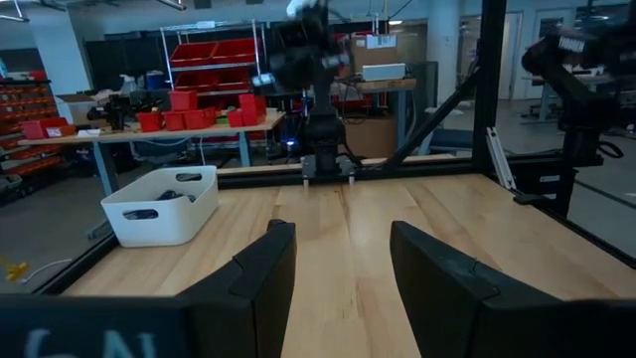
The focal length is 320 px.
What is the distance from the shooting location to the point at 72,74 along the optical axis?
4.33 meters

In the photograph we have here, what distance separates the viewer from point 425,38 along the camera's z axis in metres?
4.50

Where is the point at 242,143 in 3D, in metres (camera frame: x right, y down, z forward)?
(-0.582, -0.290, 2.430)

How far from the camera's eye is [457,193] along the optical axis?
2.152 ft

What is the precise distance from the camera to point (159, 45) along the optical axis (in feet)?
14.13

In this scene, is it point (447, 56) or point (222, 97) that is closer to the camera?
point (222, 97)

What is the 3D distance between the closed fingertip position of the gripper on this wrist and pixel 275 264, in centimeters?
4.2

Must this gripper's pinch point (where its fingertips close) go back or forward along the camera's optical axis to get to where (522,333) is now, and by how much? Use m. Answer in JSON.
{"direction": "back", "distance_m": 0.060}

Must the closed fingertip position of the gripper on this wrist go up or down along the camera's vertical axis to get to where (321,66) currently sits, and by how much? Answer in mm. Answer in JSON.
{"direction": "up", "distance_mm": 204}

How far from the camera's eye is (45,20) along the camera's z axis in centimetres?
418.0

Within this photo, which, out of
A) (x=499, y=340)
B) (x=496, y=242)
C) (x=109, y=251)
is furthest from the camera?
(x=109, y=251)

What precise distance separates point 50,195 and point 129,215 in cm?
411.0

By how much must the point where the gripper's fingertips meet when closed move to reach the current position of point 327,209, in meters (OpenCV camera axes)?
(0.004, 0.033, 0.514)

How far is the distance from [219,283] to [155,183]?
66.7 cm

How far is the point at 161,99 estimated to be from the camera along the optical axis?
2556 mm

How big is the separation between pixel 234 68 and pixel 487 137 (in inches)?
149.28

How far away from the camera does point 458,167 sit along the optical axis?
2.507 feet

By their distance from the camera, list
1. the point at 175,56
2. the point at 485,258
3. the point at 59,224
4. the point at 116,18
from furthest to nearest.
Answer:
the point at 116,18, the point at 175,56, the point at 59,224, the point at 485,258

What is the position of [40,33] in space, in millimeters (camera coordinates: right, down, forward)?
(-3695, -1965, 4209)

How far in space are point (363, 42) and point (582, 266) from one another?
240.3 cm

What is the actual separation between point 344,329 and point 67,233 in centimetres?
311.5

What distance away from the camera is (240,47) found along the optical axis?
401.3 centimetres

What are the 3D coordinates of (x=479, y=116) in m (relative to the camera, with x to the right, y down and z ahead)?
(0.361, -0.148, 0.725)

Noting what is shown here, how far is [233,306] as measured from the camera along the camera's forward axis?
5.3 cm

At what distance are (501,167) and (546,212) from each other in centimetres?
16.0

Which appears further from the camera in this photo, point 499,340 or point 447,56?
point 447,56

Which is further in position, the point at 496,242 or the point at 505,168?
the point at 505,168
